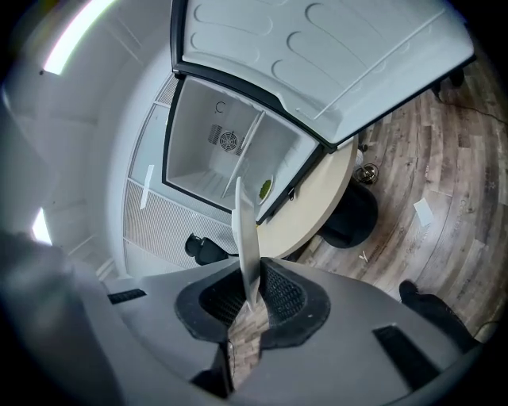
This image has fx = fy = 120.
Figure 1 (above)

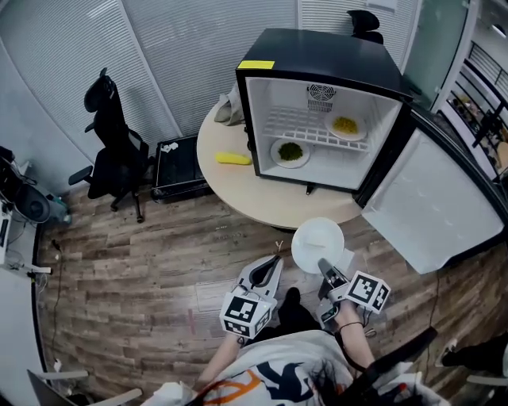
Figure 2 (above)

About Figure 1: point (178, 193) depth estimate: 141.5 centimeters
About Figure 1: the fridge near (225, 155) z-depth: 55.3 centimeters
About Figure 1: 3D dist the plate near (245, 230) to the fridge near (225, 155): 53.8 centimeters
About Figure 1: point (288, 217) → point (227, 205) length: 24.2 centimeters
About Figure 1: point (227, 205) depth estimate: 48.2 centimeters
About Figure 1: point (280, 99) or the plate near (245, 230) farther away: point (280, 99)
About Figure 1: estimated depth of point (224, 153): 54.8 centimeters
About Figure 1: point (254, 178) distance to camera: 61.4 centimeters
